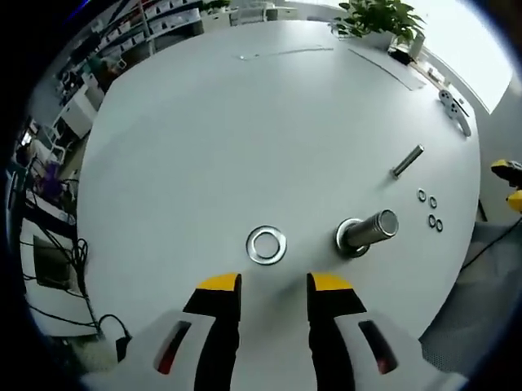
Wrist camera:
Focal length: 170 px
**Question:** From this photo, how wide is the silver washer at column 262, row 230, in millimetres?
**Answer:** 36 mm

**Question:** The silver washer at column 262, row 230 is how far from the camera, in millimetres?
**Answer:** 156 mm

